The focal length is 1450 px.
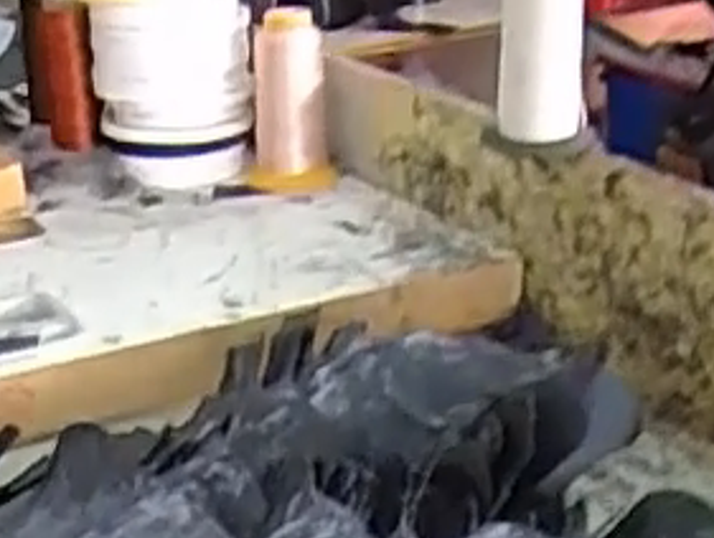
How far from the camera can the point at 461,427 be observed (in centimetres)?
60.6

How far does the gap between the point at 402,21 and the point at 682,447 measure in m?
1.67

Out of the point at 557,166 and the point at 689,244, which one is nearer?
the point at 689,244

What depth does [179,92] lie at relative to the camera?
0.96 metres

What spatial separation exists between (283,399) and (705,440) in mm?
223

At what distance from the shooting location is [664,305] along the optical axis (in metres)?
0.73

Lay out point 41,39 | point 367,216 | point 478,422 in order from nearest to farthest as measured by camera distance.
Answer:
point 478,422 → point 367,216 → point 41,39

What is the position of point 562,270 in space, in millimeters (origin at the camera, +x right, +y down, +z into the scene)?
(113, 1, 809)

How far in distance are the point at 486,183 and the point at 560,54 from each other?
122 millimetres

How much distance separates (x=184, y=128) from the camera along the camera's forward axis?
974mm

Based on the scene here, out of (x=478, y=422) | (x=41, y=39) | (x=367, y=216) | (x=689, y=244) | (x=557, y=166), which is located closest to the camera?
(x=478, y=422)

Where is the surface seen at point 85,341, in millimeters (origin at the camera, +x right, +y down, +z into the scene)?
(-139, 37, 737)

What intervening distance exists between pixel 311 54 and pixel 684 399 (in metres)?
0.36

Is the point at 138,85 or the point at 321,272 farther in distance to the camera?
the point at 138,85

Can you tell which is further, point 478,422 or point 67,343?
point 67,343

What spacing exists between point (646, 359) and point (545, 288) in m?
0.09

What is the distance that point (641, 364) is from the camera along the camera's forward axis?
758 mm

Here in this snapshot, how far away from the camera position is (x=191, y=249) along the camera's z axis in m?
0.85

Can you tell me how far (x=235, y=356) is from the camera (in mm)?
687

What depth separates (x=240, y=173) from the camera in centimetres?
98.3

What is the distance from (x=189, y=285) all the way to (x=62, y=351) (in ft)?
0.34

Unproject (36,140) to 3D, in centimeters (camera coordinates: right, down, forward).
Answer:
(-24.4, -9.8, 109.7)

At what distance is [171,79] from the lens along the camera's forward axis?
96.2 centimetres
